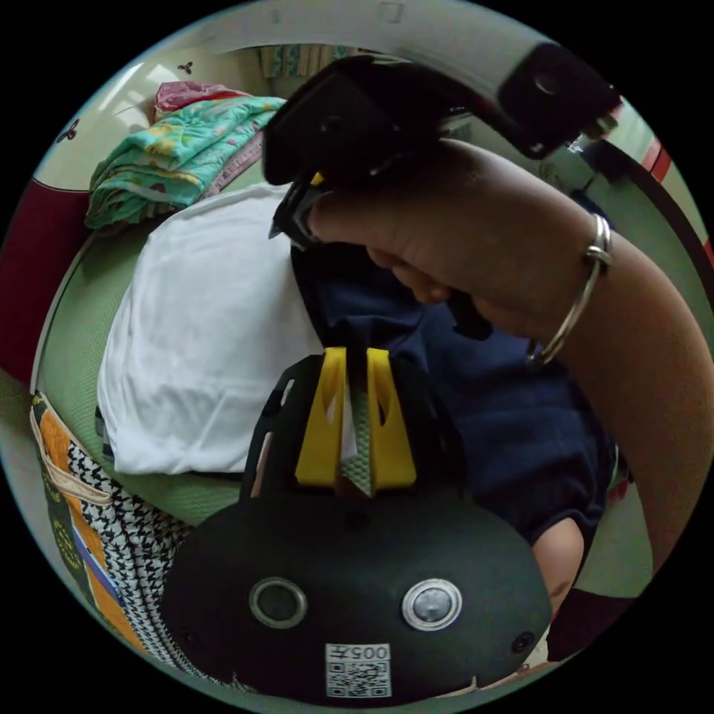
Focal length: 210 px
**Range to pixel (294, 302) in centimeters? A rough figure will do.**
19

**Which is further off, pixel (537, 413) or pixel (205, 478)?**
pixel (537, 413)

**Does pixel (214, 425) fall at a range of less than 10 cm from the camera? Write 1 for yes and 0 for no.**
0

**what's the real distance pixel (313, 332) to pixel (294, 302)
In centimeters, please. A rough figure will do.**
4

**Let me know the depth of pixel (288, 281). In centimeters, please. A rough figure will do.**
20

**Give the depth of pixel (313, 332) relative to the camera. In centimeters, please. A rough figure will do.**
19

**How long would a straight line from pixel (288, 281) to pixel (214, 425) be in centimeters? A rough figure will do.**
16

